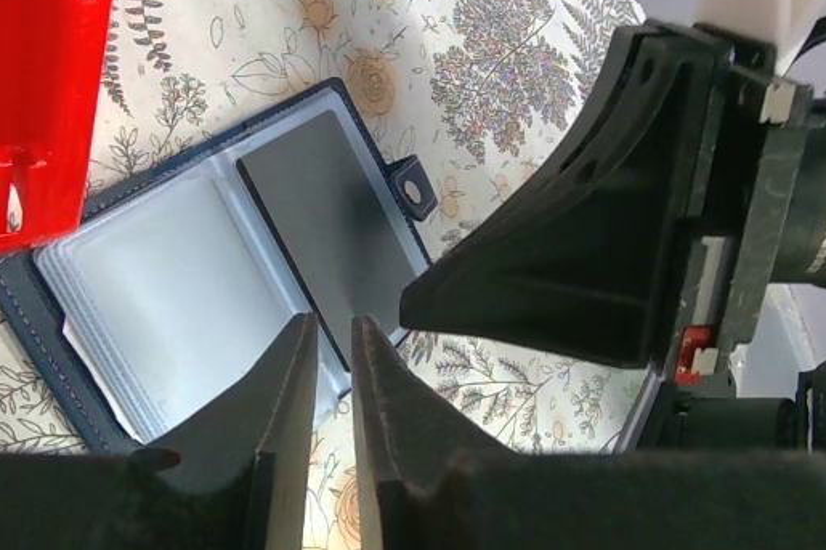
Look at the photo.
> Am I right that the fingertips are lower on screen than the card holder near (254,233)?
Yes.
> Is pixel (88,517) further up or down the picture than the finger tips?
In the picture, pixel (88,517) appears further down.
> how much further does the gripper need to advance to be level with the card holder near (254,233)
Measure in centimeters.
Around 6.8 cm forward.
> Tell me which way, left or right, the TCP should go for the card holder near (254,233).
Left, no doubt.
